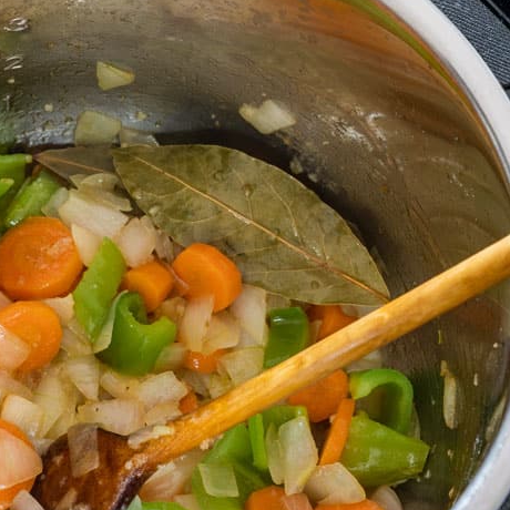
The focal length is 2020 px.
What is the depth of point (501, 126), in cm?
56.1
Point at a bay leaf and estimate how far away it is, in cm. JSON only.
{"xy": [251, 220], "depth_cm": 65.4}
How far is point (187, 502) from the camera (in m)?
0.623
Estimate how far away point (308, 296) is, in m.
0.651
